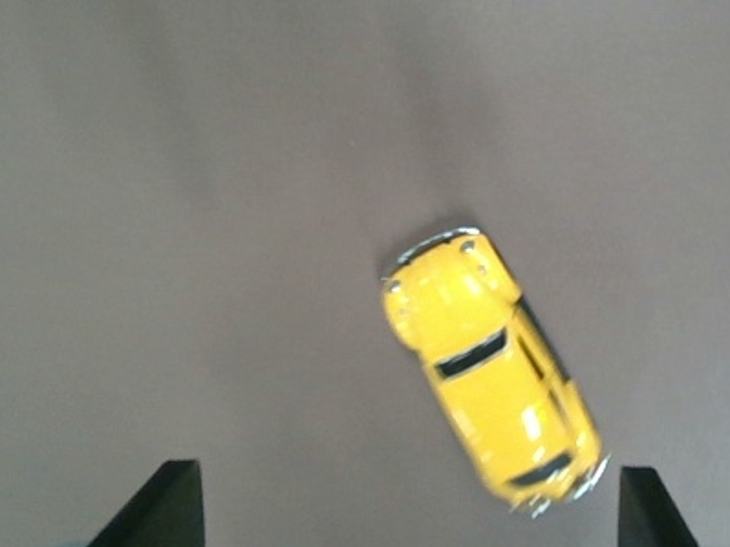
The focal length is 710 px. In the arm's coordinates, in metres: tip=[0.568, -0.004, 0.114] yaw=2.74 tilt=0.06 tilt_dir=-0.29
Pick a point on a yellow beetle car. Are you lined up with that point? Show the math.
Yellow beetle car: at (456, 310)
Going straight down, the gripper lands at: (446, 361)
Offset right in the image ≈ 0.003 m
Offset up in the image ≈ 0.018 m
Image right, in the arm's axes = (cos(yaw), sin(yaw)) = (cos(2.74), sin(2.74)) = (-0.920, 0.391)
Image up, in the arm's axes = (-sin(yaw), cos(yaw)) = (-0.391, -0.920)
Move = offset right · image right + offset up · image up = 0.003 · (-0.920, 0.391) + 0.018 · (-0.391, -0.920) = (-0.010, -0.015) m
New position = tip + move = (0.568, -0.004) + (-0.010, -0.015) = (0.558, -0.019) m
Length of the move = √((-0.010)² + (-0.015)²) = 0.018 m
Lined up (within 0.02 m)? 0.018 < 0.02, so yes
